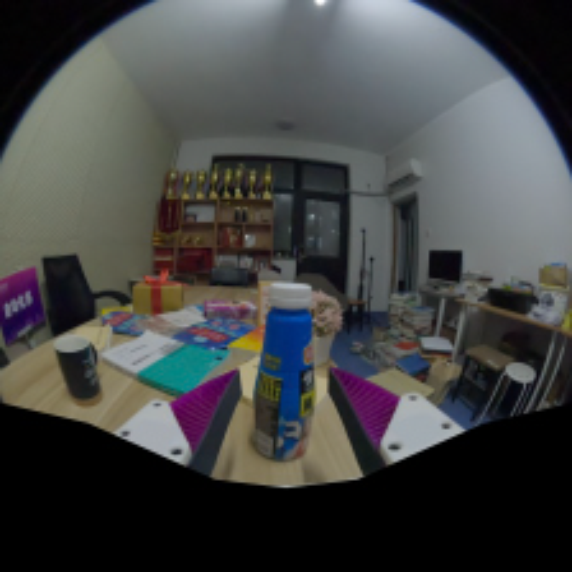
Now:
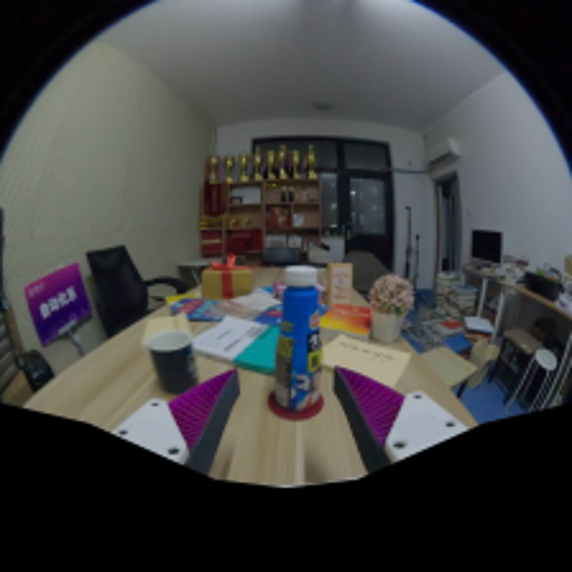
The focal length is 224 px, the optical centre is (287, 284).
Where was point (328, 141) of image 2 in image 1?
[286, 162]
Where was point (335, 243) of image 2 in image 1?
[287, 265]
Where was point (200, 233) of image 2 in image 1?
[153, 249]
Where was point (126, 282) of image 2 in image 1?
[76, 292]
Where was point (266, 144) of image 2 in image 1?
[226, 162]
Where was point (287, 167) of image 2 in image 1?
[243, 186]
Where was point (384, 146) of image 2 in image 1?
[343, 169]
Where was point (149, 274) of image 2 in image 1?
[98, 286]
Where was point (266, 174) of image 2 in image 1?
[222, 192]
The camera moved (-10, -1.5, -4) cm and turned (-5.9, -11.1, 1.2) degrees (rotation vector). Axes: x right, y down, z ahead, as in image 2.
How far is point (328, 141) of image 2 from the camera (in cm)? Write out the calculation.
Match in image 1: (286, 162)
Lens distortion: too large to triangulate
Depth ≈ 308.9 cm
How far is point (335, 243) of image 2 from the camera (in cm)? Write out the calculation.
Match in image 1: (287, 265)
Lens distortion: small
With the camera's turn undone = (287, 265) rotated by (5.9, 11.1, -1.2) degrees = (331, 240)
Shift in x = 331 - 335 = -4 px, too small to triangulate
Depth ≈ 332.5 cm
